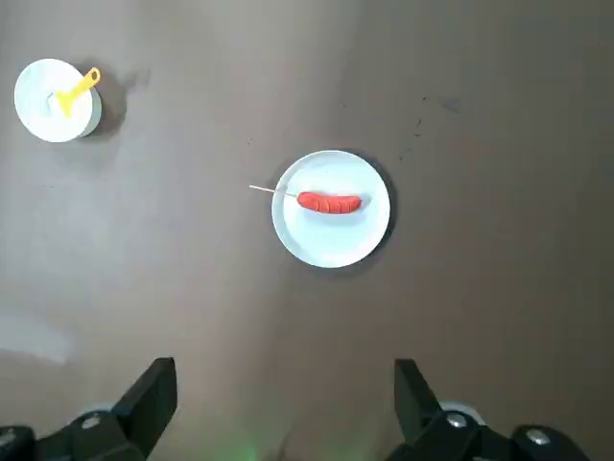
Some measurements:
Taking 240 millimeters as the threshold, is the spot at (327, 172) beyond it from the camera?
Yes

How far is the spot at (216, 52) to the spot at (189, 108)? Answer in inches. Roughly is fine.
~4 inches

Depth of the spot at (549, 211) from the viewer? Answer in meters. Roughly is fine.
~0.58 meters

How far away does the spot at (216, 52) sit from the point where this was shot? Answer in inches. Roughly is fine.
~22 inches

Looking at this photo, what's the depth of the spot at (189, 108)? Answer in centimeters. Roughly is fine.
~59 centimeters

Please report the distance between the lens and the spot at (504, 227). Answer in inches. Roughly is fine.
~23 inches

